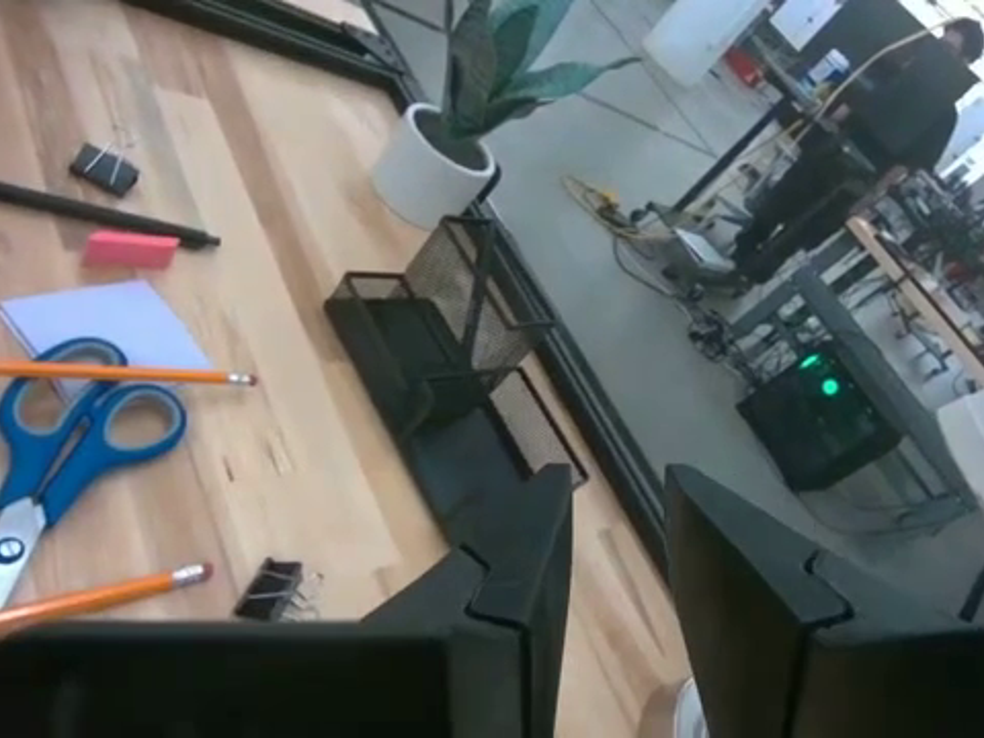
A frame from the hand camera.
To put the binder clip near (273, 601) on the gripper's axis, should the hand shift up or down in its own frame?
Down.
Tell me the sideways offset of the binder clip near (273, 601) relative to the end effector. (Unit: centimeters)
15.1 centimeters left.
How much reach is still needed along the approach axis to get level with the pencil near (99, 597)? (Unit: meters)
0.136 meters.
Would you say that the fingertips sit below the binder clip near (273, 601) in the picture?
No.
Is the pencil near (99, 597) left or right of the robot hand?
Left.
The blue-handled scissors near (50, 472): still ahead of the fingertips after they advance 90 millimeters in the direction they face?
Yes.
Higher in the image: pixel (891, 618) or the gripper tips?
The gripper tips.
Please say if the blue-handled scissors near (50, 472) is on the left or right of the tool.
Left.
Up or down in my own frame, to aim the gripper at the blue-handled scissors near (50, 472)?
Down.
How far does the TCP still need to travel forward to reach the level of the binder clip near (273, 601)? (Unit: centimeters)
17.1 centimeters.
